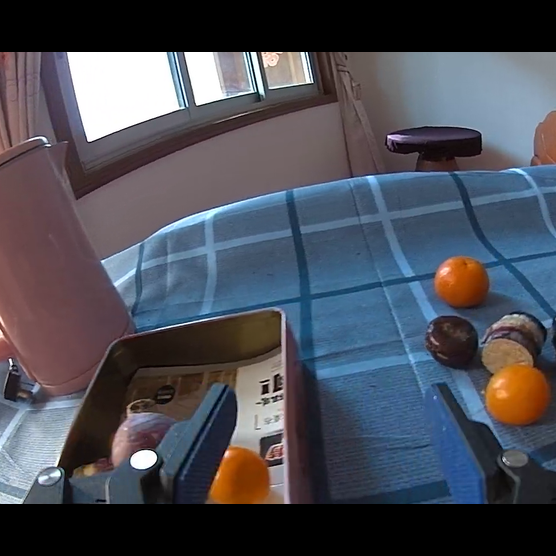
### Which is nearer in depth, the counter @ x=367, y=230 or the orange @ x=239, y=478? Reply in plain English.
Between the counter @ x=367, y=230 and the orange @ x=239, y=478, the one that comes first in depth is the orange.

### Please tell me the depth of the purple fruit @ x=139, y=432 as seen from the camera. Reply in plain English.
Measured from the camera, the purple fruit @ x=139, y=432 is 168 mm away.

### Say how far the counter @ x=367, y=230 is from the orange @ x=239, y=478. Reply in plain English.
The counter @ x=367, y=230 and the orange @ x=239, y=478 sit about 308 mm from each other.

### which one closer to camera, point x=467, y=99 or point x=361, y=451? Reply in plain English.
Between point x=467, y=99 and point x=361, y=451, the one more in the foreground is point x=361, y=451.

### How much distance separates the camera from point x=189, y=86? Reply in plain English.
The z-distance from the camera to point x=189, y=86 is 1305 mm.

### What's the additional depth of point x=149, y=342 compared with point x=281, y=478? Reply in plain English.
The extra depth of point x=149, y=342 over point x=281, y=478 is 91 mm.

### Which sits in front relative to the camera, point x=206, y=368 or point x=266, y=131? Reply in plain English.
Of point x=206, y=368 and point x=266, y=131, the shallower in depth is point x=206, y=368.

